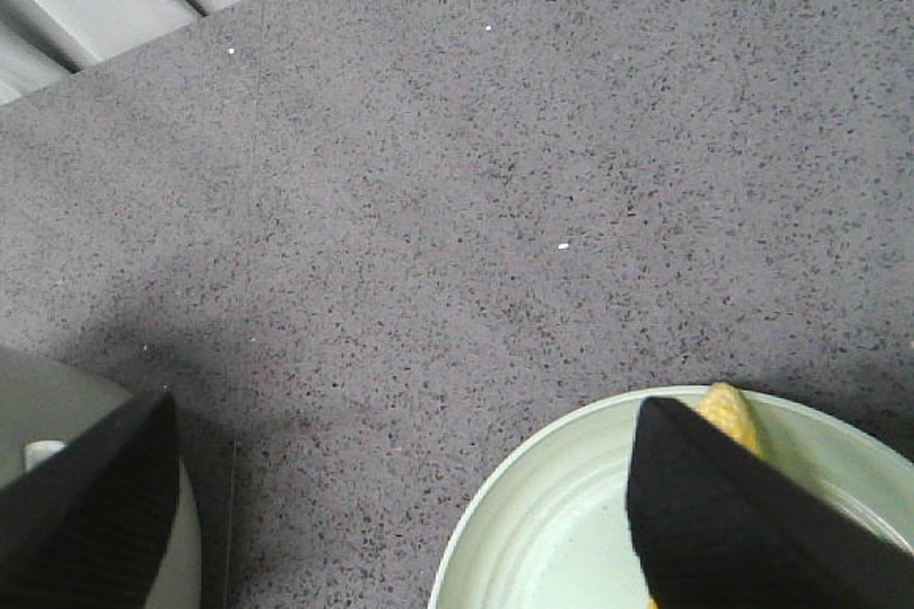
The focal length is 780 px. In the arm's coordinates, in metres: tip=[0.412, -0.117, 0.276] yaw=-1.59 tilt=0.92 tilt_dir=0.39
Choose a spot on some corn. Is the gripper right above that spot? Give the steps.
Corn: at (722, 406)
Going straight down, the gripper lands at: (664, 568)
Error right in the image ≈ 0.033 m
Error up in the image ≈ 0.047 m
Image right, in the arm's axes = (cos(yaw), sin(yaw)) = (cos(-1.59), sin(-1.59)) = (-0.019, -1.000)
Image up, in the arm's axes = (-sin(yaw), cos(yaw)) = (1.000, -0.019)
Move = error right * image right + error up * image up = 0.033 * (-0.019, -1.000) + 0.047 * (1.000, -0.019) = (0.046, -0.034) m
Target = tip + move = (0.412, -0.117) + (0.046, -0.034) = (0.458, -0.151) m
Length of the move = sqrt(0.046^2 + (-0.034)^2) = 0.057 m
Lined up (within 0.02 m)? 0.057 >= 0.02, so no
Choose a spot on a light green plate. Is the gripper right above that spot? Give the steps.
Light green plate: at (538, 579)
Going straight down, the gripper lands at: (664, 568)
Error right in the image ≈ -0.046 m
Error up in the image ≈ -0.004 m
Image right, in the arm's axes = (cos(yaw), sin(yaw)) = (cos(-1.59), sin(-1.59)) = (-0.019, -1.000)
Image up, in the arm's axes = (-sin(yaw), cos(yaw)) = (1.000, -0.019)
Move = error right * image right + error up * image up = -0.046 * (-0.019, -1.000) + (-0.004) * (1.000, -0.019) = (-0.003, 0.046) m
Target = tip + move = (0.412, -0.117) + (-0.003, 0.046) = (0.409, -0.071) m
Length of the move = sqrt((-0.003)^2 + 0.046^2) = 0.046 m
Lined up (within 0.02 m)? 0.046 >= 0.02, so no
